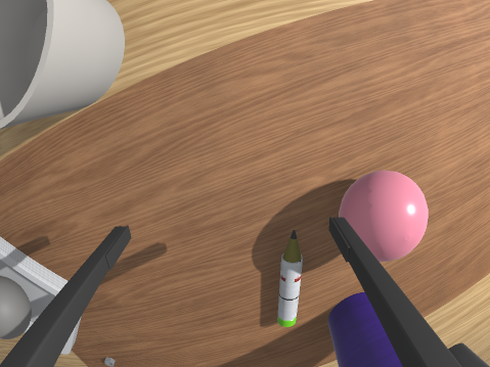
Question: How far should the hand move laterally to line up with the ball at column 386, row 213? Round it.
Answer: 8cm to the right.

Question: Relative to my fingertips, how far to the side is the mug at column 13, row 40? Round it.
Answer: 14cm to the left.

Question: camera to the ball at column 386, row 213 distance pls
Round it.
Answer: About 14cm.

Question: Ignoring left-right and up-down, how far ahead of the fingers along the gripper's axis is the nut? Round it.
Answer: About 5cm.

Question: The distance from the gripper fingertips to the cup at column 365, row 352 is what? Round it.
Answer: About 14cm.

